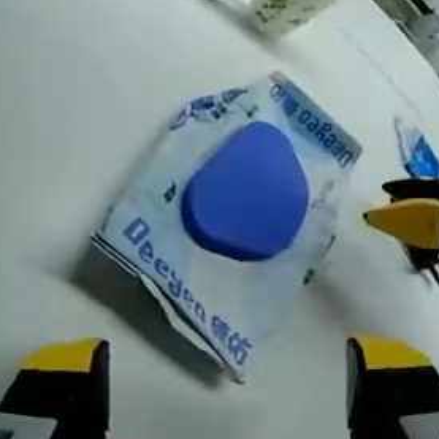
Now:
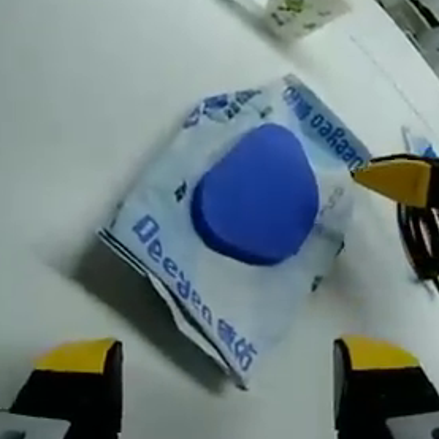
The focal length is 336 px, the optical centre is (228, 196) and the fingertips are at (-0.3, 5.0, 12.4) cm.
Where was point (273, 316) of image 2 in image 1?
[266, 310]
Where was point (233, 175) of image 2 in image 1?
[222, 174]
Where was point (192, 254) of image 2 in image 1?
[183, 253]
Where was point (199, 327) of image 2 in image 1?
[193, 324]
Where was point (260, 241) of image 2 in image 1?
[251, 238]
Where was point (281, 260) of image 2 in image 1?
[272, 255]
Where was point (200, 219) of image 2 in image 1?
[190, 219]
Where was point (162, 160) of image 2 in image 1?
[151, 163]
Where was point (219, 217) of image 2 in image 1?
[209, 216]
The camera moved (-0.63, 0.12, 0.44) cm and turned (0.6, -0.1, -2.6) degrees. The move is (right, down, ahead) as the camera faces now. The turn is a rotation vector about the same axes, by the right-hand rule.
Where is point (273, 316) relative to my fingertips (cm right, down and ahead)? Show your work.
Same point in image 1: (266, 310)
Lens distortion: small
Corrected for the turn = (266, 310) rotated by (-0.6, 0.1, 2.6) degrees = (261, 316)
Disparity in x = 261 - 273 = -12 px
Pixels from centre = 261 - 228 = 33 px
Depth = (focal length · move right - pixels from centre · move ahead) / disparity = (336 · (-0.63) - 33 · 0.44) / (-12) = (-211.68 - 14.52) / (-12) = -226.2 / (-12) = 18.8 cm
Right of the camera ≈ 2.6 cm
Down from the camera ≈ 7.1 cm
Offset = (right, down, depth) - fingertips = (2.6, 7.1, 18.8) - (-0.3, 5.0, 12.4) = (2.9, 2.1, 6.4) cm
Between the fingers? no
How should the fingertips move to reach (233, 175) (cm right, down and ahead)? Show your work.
Same point in image 1: (222, 174)
Lens distortion: small
Corrected for the turn = (222, 174) rotated by (-0.6, 0.1, 2.6) degrees = (224, 177)
Disparity in x = 224 - 233 = -9 px, too small to triangulate
Estimated depth ≈ 19.7 cm
Right of the camera = (x - centre x) · depth / focal length = (233 - 228) · 19.7 / 336 = 0.3 cm
Down from the camera = (y - centre y) · depth / focal length = (175 - 196) · 19.7 / 336 = -1.2 cm
Offset = (right, down, depth) - fingertips = (0.3, -1.2, 19.7) - (-0.3, 5.0, 12.4) = (0.6, -6.2, 7.3) cm
Between the fingers? no
